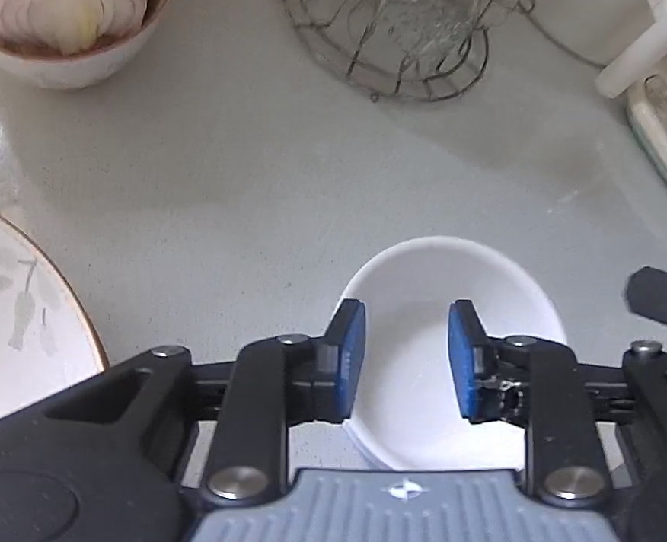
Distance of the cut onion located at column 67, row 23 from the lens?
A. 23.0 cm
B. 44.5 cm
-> A. 23.0 cm
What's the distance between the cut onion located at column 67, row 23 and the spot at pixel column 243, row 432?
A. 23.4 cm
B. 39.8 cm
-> A. 23.4 cm
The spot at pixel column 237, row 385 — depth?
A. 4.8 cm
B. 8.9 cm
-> B. 8.9 cm
